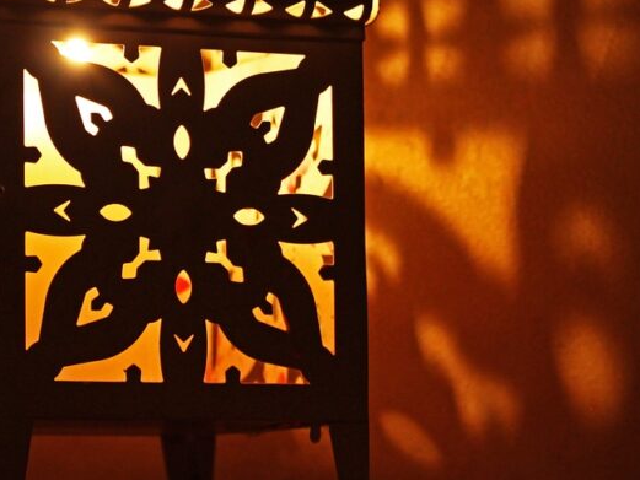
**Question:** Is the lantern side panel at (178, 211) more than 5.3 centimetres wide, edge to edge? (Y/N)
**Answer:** Y

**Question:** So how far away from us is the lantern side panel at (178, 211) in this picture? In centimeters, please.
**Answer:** 86.3

